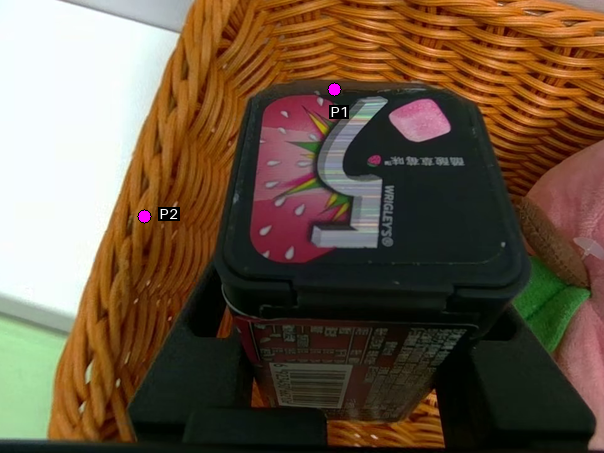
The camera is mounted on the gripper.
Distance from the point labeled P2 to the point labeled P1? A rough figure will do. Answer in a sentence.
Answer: It comes to 3 in.
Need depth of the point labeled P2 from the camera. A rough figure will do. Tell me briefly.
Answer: Looks like 5 in.
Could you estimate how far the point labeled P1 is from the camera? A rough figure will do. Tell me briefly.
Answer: 4 in, roughly.
